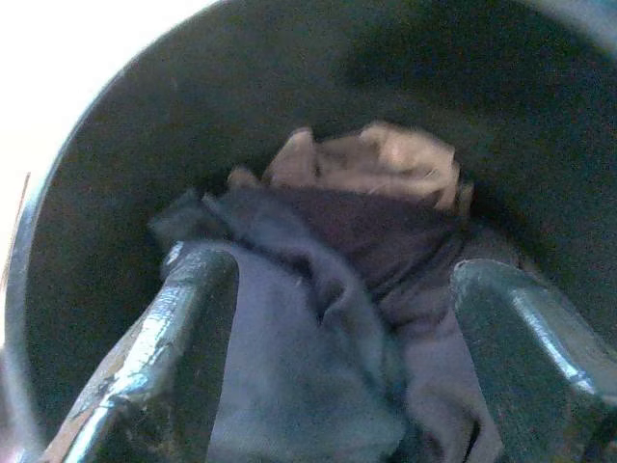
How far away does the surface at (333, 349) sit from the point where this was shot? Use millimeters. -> 199 millimeters
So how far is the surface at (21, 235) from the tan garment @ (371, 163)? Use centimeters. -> 24.2 centimeters
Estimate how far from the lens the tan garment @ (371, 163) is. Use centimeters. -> 32.7 centimeters
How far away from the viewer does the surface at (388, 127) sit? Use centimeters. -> 30.7 centimeters
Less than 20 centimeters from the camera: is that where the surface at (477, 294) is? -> Yep
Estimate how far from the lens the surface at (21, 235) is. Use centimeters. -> 17.7 centimeters
